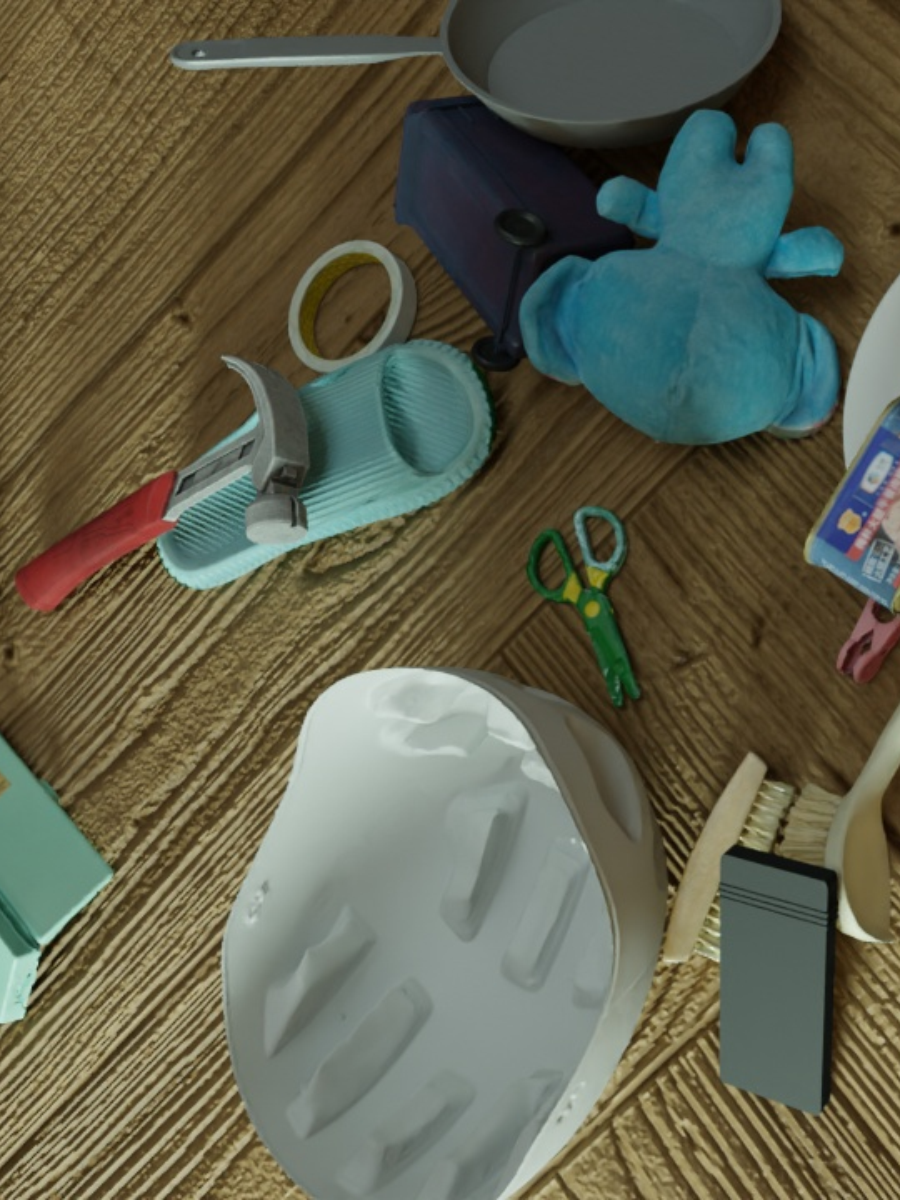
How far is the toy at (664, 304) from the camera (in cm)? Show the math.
Opposite edges: (700, 110), (700, 446)
True size across the view ≈ 18.7 cm
Size in pixels = 446 - 110 = 336 px
Focal length ≈ 1530 px
Distance from the camera = focal length * true size / size in pixels = 1530 * 18.7 / 336 = 85.2 cm
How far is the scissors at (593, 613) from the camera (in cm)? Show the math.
Opposite edges: (595, 506), (614, 707)
True size across the view ≈ 11.7 cm
Size in pixels = sqrt((614 - 595)^2 + (707 - 506)^2) = 202 px
Distance from the camera = focal length * true size / size in pixels = 1530 * 11.7 / 202 = 88.6 cm
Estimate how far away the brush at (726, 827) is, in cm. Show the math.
Opposite edges: (766, 765), (667, 965)
True size across the view ≈ 11.6 cm
Size in pixels = sqrt((766 - 667)^2 + (965 - 765)^2) = 223 px
Distance from the camera = focal length * true size / size in pixels = 1530 * 11.6 / 223 = 79.6 cm
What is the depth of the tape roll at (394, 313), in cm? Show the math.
Opposite edges: (350, 240), (350, 364)
True size across the view ≈ 8.3 cm
Size in pixels = 364 - 240 = 124 px
Distance from the camera = focal length * true size / size in pixels = 1530 * 8.3 / 124 = 102.4 cm
